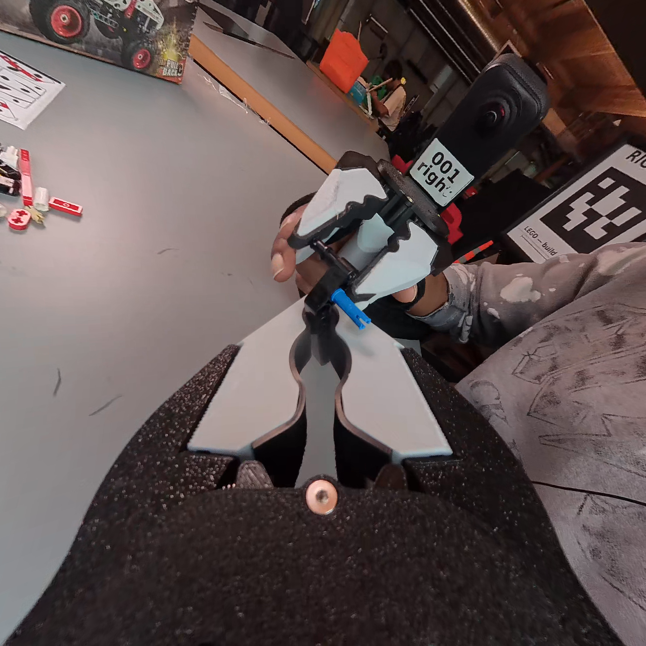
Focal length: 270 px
[request] Now find how far the surface at (444, 57) is from the surface at (337, 53). Report lengths in cm.
[reply] about 423.9 cm
[request] Can you tell me which is farther away, the surface at (500, 367) or the surface at (496, 606)?
[reply] the surface at (500, 367)
[request] does the camera sit more than 50 cm from the surface at (160, 282)
(Y/N)
[reply] N
[request] I'd like the distance from the camera to the surface at (562, 0). Report lengths in cm.
[reply] about 398.8 cm
[request] depth from camera for the surface at (276, 88)
Report lengths in cm.
[reply] about 64.5 cm
